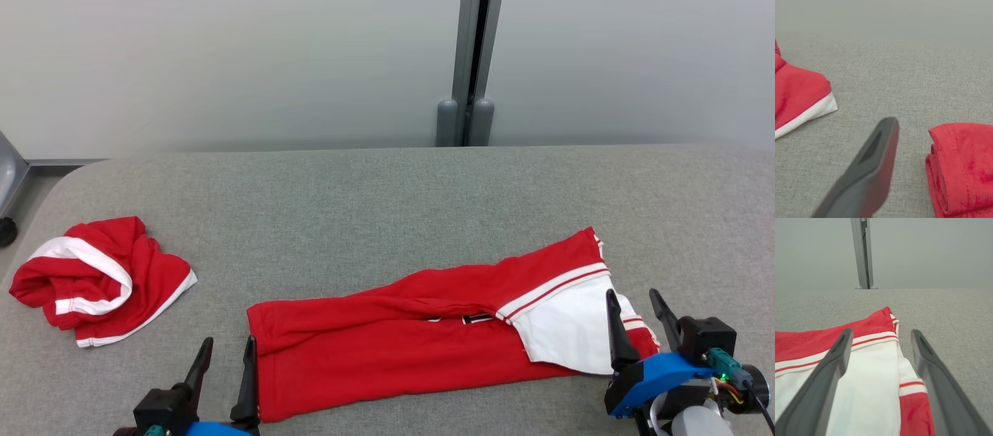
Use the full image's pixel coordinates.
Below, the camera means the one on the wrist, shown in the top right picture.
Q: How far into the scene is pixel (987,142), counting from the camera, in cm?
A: Roughly 17.7 cm.
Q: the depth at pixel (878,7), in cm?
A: Roughly 70.9 cm.
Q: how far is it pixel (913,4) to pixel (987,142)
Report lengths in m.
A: Roughly 0.578 m.
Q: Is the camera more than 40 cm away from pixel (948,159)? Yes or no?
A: No.
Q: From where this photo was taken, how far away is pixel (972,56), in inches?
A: Roughly 14.1 in.
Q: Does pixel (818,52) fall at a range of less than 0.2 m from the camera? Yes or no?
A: No.
